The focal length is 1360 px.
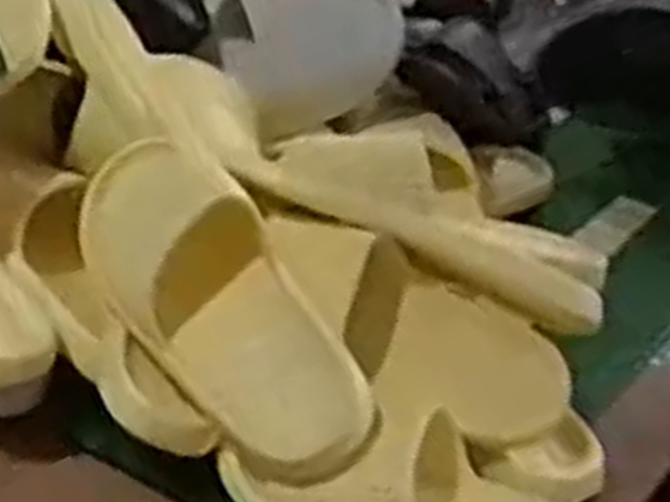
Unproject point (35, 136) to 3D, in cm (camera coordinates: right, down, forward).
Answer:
(-23.1, -8.9, 104.2)

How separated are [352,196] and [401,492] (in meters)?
0.209

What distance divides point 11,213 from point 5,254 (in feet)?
0.102

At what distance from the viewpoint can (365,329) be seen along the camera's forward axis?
90.9 centimetres

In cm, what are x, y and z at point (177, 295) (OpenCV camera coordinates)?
(-9.4, 2.7, 81.0)

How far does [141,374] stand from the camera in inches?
32.97

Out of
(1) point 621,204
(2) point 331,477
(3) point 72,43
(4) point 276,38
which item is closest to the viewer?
(2) point 331,477

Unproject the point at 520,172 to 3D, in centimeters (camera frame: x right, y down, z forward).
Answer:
(18.8, -8.0, 140.2)

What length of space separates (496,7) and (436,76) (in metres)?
0.909

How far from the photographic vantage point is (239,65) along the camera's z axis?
1120 mm

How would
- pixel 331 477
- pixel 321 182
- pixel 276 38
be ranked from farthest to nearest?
pixel 276 38, pixel 321 182, pixel 331 477

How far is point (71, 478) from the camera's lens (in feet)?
2.678

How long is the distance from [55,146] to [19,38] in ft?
0.406

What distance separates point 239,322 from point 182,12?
1.111ft

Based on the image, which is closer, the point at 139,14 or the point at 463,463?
the point at 463,463

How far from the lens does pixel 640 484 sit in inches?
39.32

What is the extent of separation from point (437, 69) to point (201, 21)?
0.709ft

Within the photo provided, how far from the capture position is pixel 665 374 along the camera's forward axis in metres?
1.109

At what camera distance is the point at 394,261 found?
86.0 centimetres

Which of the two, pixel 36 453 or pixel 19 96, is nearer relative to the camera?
pixel 36 453

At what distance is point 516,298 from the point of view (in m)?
0.890

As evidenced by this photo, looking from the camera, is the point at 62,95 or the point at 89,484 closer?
the point at 89,484

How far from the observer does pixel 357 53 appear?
3.695 feet
